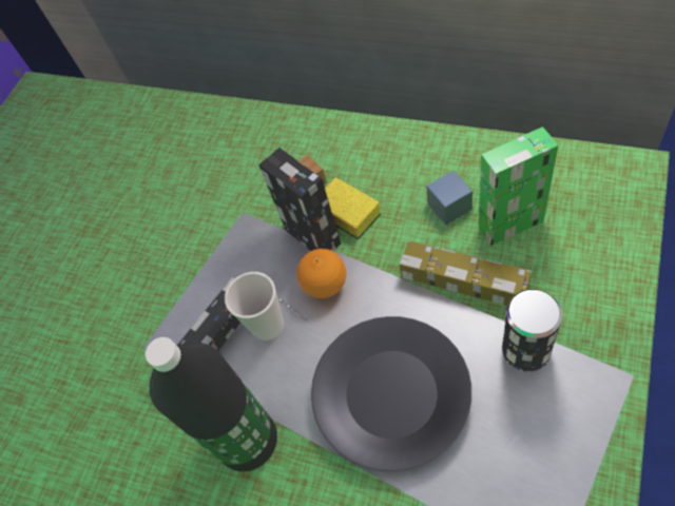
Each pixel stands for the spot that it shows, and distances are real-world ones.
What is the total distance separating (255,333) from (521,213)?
1.399 ft

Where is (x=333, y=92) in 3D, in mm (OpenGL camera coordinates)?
(-8, 337, -1382)

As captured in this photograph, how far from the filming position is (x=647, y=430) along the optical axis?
5.049 feet

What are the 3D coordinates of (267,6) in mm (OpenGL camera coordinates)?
(-131, 461, -1235)

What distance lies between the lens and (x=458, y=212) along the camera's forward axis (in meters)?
1.029

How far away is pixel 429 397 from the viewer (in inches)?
35.26

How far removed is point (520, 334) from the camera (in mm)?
805

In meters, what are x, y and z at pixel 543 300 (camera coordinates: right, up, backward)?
(0.255, -0.059, -0.816)

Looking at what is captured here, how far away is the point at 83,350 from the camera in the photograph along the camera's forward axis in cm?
102.5

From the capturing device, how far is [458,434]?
847 mm

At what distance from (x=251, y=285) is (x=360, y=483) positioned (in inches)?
12.22

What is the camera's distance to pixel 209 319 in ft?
3.195

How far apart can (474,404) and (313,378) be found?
0.221 m

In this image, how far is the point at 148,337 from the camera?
1.019m

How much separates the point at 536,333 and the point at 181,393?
420 millimetres

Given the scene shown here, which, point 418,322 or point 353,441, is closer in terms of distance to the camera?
point 353,441

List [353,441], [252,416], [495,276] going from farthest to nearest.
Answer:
1. [495,276]
2. [353,441]
3. [252,416]

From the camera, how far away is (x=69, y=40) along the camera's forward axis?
1505 millimetres

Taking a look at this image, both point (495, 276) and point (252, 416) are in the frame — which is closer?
point (252, 416)

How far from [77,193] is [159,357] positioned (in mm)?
665

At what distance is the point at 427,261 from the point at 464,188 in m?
0.136

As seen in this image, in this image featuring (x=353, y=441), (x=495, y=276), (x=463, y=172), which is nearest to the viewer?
(x=353, y=441)
